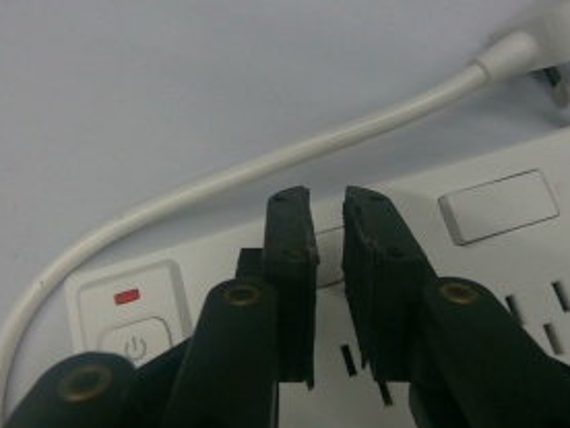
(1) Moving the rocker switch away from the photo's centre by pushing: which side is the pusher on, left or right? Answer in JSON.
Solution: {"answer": "left"}
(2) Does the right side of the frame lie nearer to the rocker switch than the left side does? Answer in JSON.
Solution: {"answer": "yes"}
